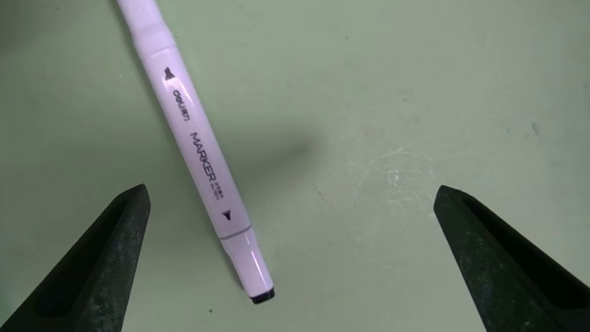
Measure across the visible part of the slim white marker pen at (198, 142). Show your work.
Real span ~ 1.5 cm
Opposite edges: (180, 151), (214, 136)
Span in pixels = sqrt((214 - 180)**2 + (151 - 136)**2) = 37 px
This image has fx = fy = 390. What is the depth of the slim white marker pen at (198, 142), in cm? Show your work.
Depth = focal length * real span / span in pixels = 390 * 1.5 / 37 = 15.8 cm
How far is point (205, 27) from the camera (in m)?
0.16
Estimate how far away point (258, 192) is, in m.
0.18
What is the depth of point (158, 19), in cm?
14.7
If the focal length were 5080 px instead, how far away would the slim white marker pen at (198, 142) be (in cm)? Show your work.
Depth = focal length * real span / span in pixels = 5080 * 1.5 / 37 = 205.9 cm
